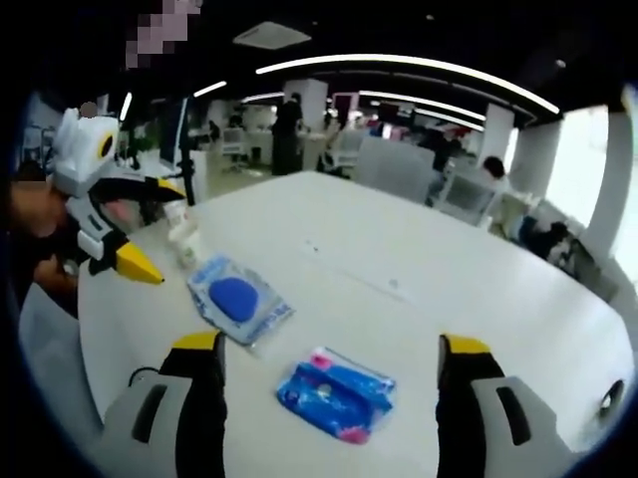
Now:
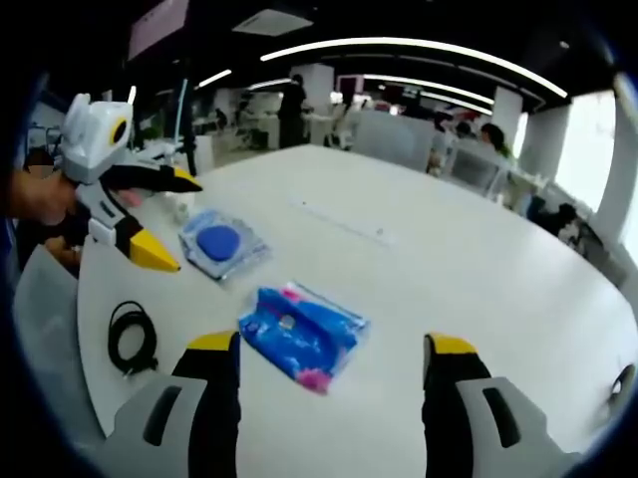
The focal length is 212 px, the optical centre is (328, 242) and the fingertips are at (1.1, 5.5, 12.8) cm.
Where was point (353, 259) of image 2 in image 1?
[372, 317]
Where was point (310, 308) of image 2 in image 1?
[341, 372]
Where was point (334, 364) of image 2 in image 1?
[370, 423]
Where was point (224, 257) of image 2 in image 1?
[245, 317]
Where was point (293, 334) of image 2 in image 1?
[331, 399]
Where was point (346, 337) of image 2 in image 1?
[378, 399]
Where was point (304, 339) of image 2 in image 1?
[341, 403]
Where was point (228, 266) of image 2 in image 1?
[253, 330]
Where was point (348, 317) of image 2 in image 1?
[375, 378]
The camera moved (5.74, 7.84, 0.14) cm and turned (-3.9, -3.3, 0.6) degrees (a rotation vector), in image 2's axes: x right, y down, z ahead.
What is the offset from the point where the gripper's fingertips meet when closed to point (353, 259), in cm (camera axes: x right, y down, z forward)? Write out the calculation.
Same point in image 1: (372, 317)
Lens distortion: too large to triangulate
Estimated depth ~ 35.0 cm
Right of the camera = (x - centre x) * depth / focal length = (353 - 328) * 35.0 / 212 = 4.1 cm
Down from the camera = (y - centre y) * depth / focal length = (259 - 242) * 35.0 / 212 = 2.8 cm
From the fingertips = (right, down, depth) - fingertips = (4.1, 2.8, 35.0) - (1.1, 5.5, 12.8) = (3.0, -2.7, 22.2) cm
Between the fingers? no
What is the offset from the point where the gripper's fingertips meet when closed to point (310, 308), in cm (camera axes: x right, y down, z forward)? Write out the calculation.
Same point in image 1: (341, 372)
Lens distortion: too large to triangulate
Estimated depth ~ 25.8 cm
Right of the camera ~ -2.2 cm
Down from the camera ~ 8.3 cm
From the fingertips = (right, down, depth) - fingertips = (-2.2, 8.3, 25.8) - (1.1, 5.5, 12.8) = (-3.3, 2.8, 13.0) cm
Between the fingers? no
